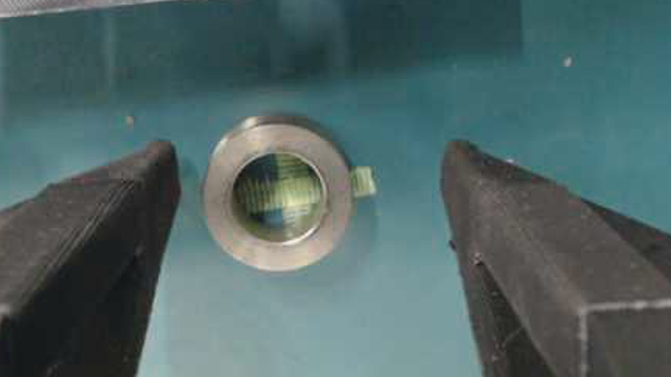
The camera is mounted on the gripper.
> What width must the gripper clear to close on the silver washer @ 267,134?
1.0 in
> What is the distance between the camera and the silver washer @ 267,134?
6.6 in
